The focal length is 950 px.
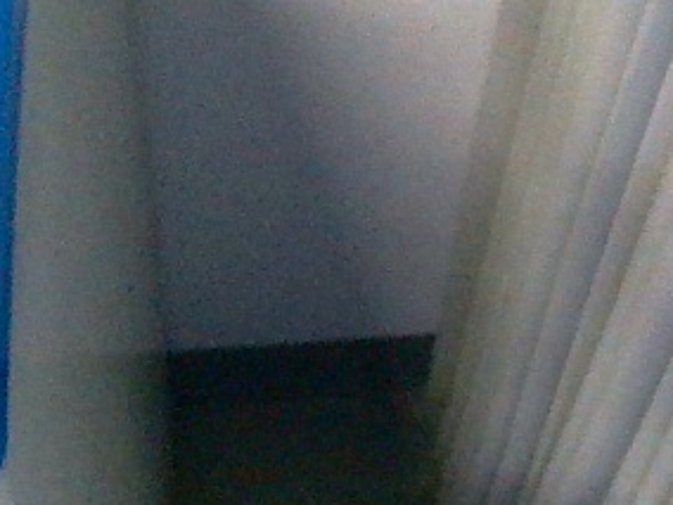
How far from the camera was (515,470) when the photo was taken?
839 mm

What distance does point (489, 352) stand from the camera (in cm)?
85.7

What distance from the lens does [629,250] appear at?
619 mm

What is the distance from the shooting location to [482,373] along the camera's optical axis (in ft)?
2.875

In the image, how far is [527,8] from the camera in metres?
0.766

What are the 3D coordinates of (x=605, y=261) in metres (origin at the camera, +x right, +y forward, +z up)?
(0.184, 0.643, -0.007)

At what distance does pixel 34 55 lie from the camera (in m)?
0.344

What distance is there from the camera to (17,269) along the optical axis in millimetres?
285

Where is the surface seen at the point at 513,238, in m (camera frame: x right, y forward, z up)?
(0.147, 0.787, 0.011)

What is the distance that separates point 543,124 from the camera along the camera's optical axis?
71.5 centimetres

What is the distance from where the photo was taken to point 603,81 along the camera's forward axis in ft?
2.010
